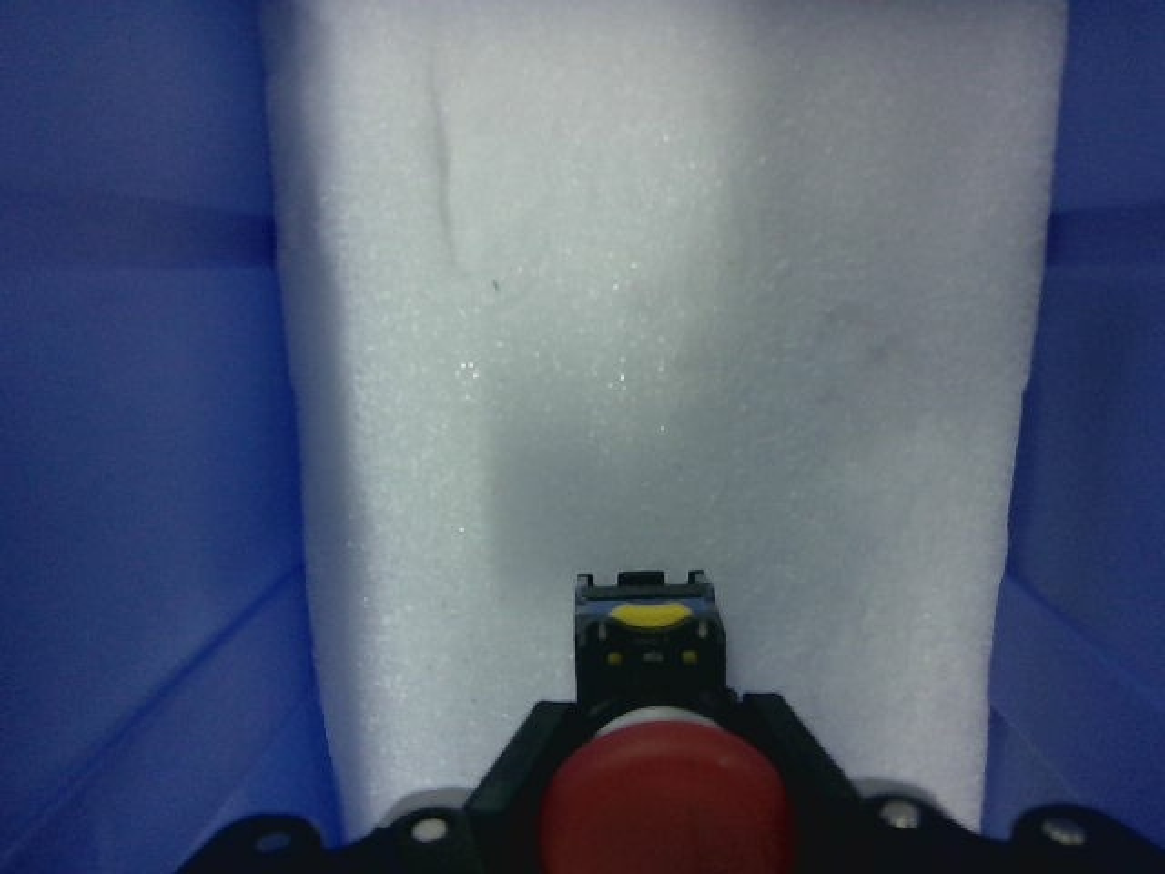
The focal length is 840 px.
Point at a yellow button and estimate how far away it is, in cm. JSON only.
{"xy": [652, 618], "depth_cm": 16.1}
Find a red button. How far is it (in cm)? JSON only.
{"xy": [658, 796], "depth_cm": 12.1}
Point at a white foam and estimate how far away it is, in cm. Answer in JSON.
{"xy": [661, 283], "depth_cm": 18.9}
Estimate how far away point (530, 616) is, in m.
0.204
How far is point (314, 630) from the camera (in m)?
0.206
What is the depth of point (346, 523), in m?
0.200
